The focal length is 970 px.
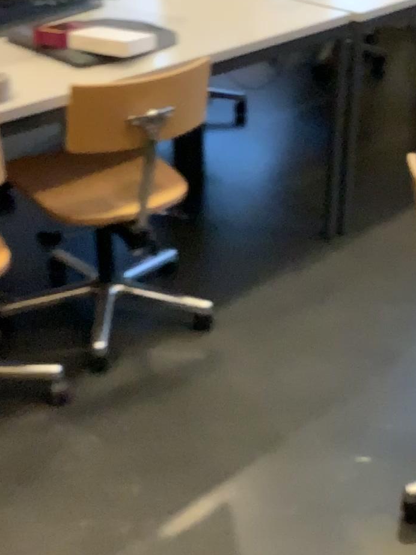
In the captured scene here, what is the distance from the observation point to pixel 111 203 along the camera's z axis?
8.35 ft

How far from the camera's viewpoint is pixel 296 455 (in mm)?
2222

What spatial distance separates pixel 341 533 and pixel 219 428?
0.44m

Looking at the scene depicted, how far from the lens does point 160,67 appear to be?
2.30 meters

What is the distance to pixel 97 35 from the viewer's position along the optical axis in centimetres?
259

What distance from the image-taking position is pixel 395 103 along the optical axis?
4.27m

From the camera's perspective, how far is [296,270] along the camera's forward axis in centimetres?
302

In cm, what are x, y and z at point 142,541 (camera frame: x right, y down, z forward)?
(-13, 54, 199)

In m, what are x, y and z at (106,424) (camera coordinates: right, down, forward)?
(-0.24, 0.35, 2.34)

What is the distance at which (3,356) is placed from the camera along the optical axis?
2.59 m

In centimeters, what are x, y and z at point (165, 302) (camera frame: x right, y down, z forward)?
(-12, 7, 283)

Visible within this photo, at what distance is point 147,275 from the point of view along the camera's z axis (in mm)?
2928

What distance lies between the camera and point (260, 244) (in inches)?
125
